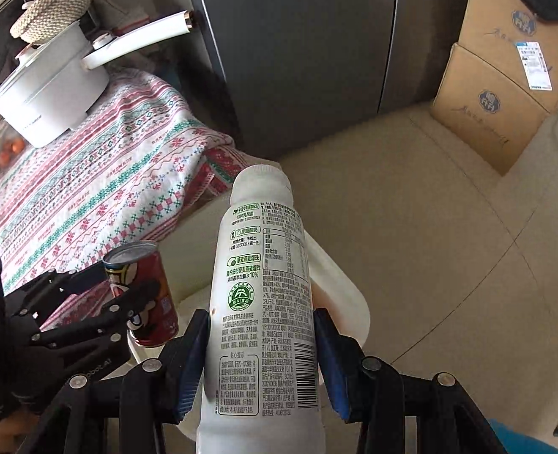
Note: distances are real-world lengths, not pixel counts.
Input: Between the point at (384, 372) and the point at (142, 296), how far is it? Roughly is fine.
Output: 16cm
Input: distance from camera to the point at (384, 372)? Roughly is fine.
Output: 7cm
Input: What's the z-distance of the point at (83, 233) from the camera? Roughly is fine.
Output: 23cm
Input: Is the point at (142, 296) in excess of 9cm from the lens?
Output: Yes
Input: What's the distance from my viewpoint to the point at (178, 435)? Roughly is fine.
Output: 38cm
